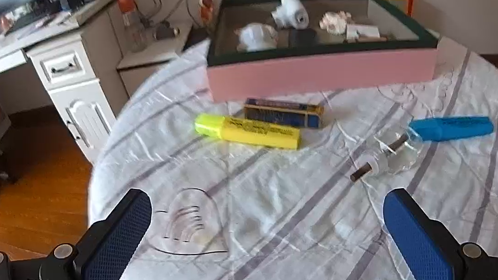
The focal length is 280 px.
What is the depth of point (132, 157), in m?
0.251
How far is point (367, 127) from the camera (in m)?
0.262
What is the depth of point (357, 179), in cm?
20.8
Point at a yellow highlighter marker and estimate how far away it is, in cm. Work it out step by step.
Location: (214, 125)
Endpoints: (194, 124), (299, 139)
Span in pixels = sqrt((299 - 194)**2 + (139 - 124)**2) = 106 px
Physical span ~ 10.2 cm
Distance = focal length * physical span / span in pixels = 280 * 10.2 / 106 = 26.9 cm
